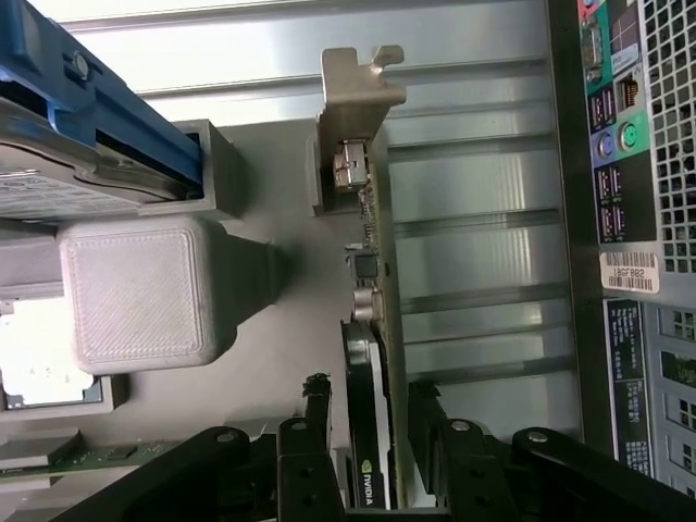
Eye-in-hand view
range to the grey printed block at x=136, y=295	0.08 m.
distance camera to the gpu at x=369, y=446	0.14 m.
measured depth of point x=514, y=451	0.10 m.
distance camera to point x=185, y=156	0.16 m.
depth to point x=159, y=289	0.08 m.
